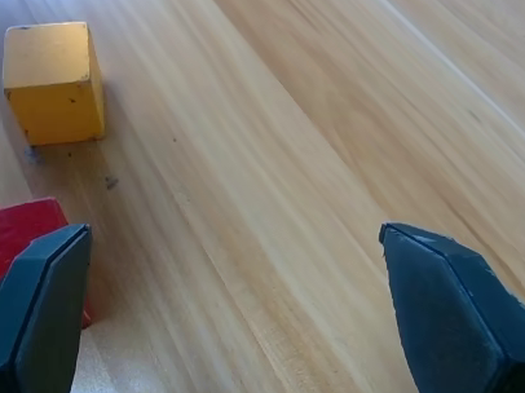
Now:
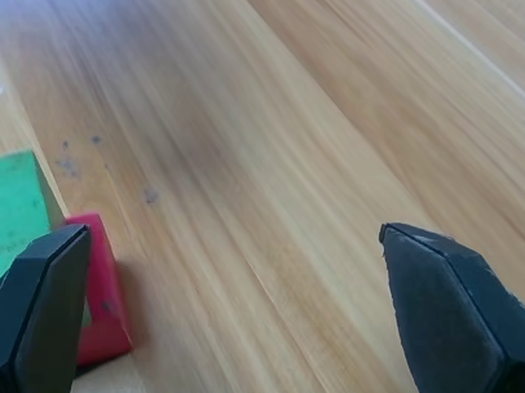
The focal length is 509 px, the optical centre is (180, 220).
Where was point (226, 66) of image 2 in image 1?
[187, 57]
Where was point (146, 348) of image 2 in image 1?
[104, 323]
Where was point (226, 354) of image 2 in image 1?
[178, 328]
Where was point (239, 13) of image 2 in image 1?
[201, 6]
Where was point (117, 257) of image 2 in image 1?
hidden
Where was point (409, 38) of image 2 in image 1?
[362, 28]
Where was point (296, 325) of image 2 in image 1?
[243, 300]
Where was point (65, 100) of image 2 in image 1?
hidden
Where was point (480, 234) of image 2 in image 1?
[418, 214]
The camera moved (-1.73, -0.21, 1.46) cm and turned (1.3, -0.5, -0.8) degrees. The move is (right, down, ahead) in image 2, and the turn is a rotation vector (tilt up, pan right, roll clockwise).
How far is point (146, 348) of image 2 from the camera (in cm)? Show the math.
Match in image 1: (104, 323)
Lens distortion: small
Corrected for the turn = (104, 323) rotated by (-1.3, 0.5, 0.8) degrees = (107, 334)
Parallax in x = 107 - 146 = -39 px
Pixels from centre = 107 - 180 = -73 px
Depth = (focal length · move right - pixels from centre · move ahead) / parallax = (509 · (-1.73) - (-73) · 1.46) / (-39) = (-880.57 - (-106.58)) / (-39) = -773.99 / (-39) = 19.8 cm
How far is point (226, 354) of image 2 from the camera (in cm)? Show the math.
Match in image 1: (178, 328)
Lens distortion: small
Corrected for the turn = (178, 328) rotated by (-1.3, 0.5, 0.8) degrees = (181, 340)
Parallax in x = 181 - 226 = -45 px
Pixels from centre = 181 - 180 = 1 px
Depth = (focal length · move right - pixels from centre · move ahead) / parallax = (509 · (-1.73) - 1 · 1.46) / (-45) = (-880.57 - 1.46) / (-45) = -882.03 / (-45) = 19.6 cm
